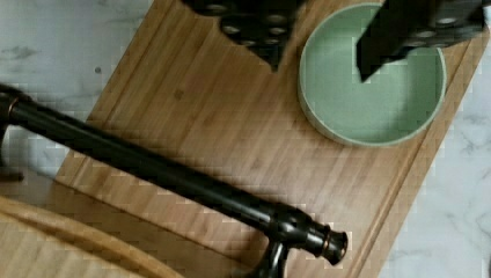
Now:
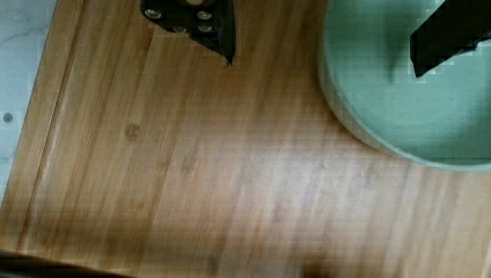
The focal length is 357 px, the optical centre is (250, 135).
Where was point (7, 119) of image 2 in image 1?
[97, 71]
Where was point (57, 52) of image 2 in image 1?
[144, 37]
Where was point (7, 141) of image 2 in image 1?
[94, 84]
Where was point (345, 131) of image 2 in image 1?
[307, 122]
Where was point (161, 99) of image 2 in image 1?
[200, 78]
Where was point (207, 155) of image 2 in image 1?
[221, 119]
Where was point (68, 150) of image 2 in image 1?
[137, 96]
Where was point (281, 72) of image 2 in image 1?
[277, 79]
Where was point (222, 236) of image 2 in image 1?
[219, 170]
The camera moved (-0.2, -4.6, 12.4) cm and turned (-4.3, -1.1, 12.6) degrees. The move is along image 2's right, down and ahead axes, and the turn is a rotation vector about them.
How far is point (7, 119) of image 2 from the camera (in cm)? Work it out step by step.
In image 1: (97, 71)
Lens distortion: small
With the camera's turn undone = (97, 71) rotated by (4.3, 1.1, -12.6) degrees = (90, 78)
Parallax in x = 90 - 7 = 83 px
Pixels from centre = 90 - 250 = -160 px
Depth = (focal length * move right - pixels from centre * move ahead) / parallax = (357 * (-0.2) - (-160) * 12.4) / 83 = (-71.4 - (-1984)) / 83 = 1912.6 / 83 = 23.0 cm
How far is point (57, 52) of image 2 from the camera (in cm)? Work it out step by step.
In image 1: (144, 37)
Lens distortion: small
With the camera's turn undone = (144, 37) rotated by (4.3, 1.1, -12.6) degrees = (127, 34)
Parallax in x = 127 - 57 = 70 px
Pixels from centre = 127 - 250 = -123 px
Depth = (focal length * move right - pixels from centre * move ahead) / parallax = (357 * (-0.2) - (-123) * 12.4) / 70 = (-71.4 - (-1525.2)) / 70 = 1453.8 / 70 = 20.8 cm
